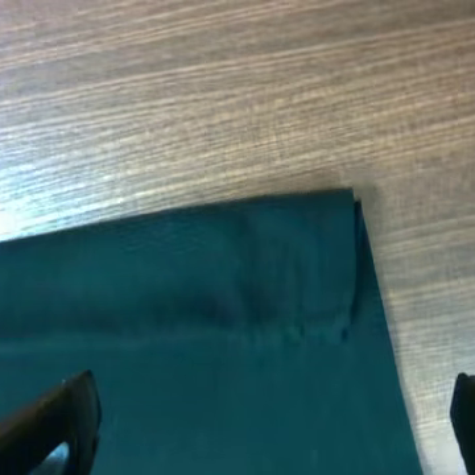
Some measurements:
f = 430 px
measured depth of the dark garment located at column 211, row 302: 7.9 in.
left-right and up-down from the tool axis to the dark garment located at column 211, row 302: 1.4 in to the left and 1.6 in down.
